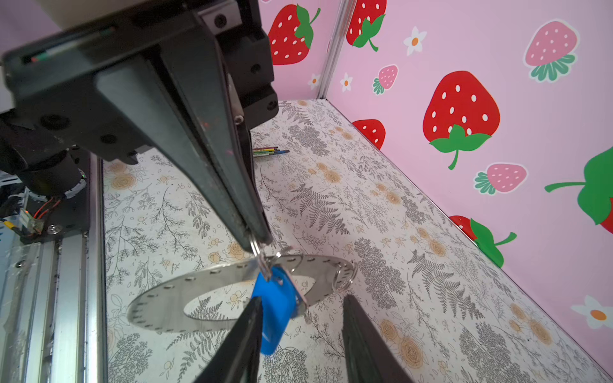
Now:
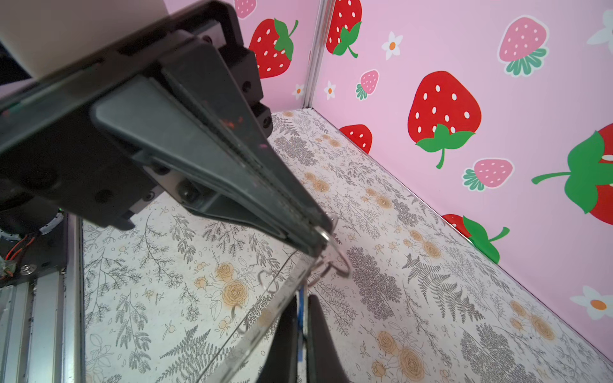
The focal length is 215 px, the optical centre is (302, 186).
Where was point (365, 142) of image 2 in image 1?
[377, 137]
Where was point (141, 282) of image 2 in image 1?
[158, 252]
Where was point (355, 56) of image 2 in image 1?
[375, 49]
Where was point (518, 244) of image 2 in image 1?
[523, 250]
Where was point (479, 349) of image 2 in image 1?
[477, 345]
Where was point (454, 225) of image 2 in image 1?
[460, 227]
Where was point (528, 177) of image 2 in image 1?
[541, 185]
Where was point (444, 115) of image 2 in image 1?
[462, 115]
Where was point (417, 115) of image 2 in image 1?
[433, 114]
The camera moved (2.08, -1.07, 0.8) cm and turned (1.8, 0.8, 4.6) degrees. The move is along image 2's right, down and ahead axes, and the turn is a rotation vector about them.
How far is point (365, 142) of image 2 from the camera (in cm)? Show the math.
Match in image 1: (377, 137)
Lens distortion: small
With the camera's turn undone = (377, 137) rotated by (-1.8, -0.8, -4.6) degrees = (369, 139)
Parallax in x = 369 - 365 = 4 px, too small to triangulate
Depth ≈ 74.9 cm
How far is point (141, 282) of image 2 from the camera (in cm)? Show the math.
Match in image 1: (158, 252)
Lens distortion: small
With the camera's turn undone = (158, 252) rotated by (-1.8, -0.8, -4.6) degrees = (158, 272)
Parallax in x = 158 - 141 = 17 px
Pixels from centre = 158 - 302 = -144 px
Depth = (focal length * move right - pixels from centre * move ahead) / parallax = (215 * 2.08 - (-144) * 0.8) / 17 = (447.2 - (-115.2)) / 17 = 562.4 / 17 = 33.1 cm
